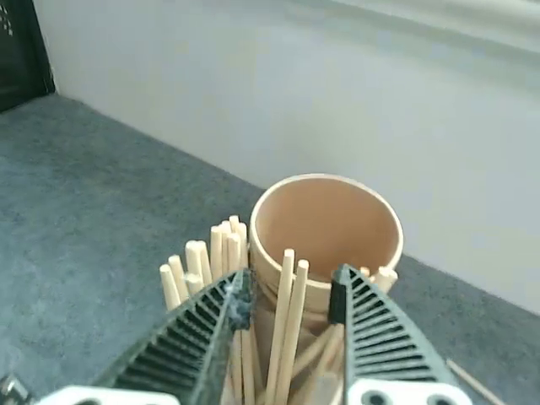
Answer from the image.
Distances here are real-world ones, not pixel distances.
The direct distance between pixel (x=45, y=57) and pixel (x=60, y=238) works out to 0.353 m.
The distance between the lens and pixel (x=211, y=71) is 0.450 m.
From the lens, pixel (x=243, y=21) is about 0.394 m away.
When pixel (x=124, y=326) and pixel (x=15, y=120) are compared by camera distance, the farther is pixel (x=15, y=120).
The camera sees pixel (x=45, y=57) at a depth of 0.603 m.
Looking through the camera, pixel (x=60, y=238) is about 0.416 m away.
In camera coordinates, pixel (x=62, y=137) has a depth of 0.565 m.
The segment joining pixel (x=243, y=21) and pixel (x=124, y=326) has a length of 0.318 m.
